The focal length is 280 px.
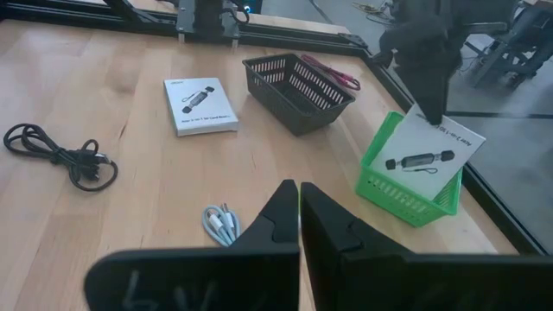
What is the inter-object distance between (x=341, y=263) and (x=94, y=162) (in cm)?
31.7

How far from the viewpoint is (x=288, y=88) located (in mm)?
515

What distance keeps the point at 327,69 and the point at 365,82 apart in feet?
0.287

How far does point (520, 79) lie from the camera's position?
124.35 inches

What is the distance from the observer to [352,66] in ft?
2.123

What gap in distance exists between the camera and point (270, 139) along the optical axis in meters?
0.410

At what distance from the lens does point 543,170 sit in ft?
7.030

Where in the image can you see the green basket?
(406, 187)

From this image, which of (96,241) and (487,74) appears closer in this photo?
(96,241)

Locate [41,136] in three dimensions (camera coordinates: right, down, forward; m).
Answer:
(-0.258, -0.020, 0.307)

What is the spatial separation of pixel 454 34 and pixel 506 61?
3558 mm

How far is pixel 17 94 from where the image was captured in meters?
0.366

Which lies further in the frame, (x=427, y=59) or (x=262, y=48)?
(x=262, y=48)

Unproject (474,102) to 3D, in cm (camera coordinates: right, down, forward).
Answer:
(196.8, -52.1, 274.8)

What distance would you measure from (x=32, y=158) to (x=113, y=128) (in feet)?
0.291

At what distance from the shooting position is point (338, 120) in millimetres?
481

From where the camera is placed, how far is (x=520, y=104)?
291.9cm

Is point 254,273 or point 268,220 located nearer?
point 254,273
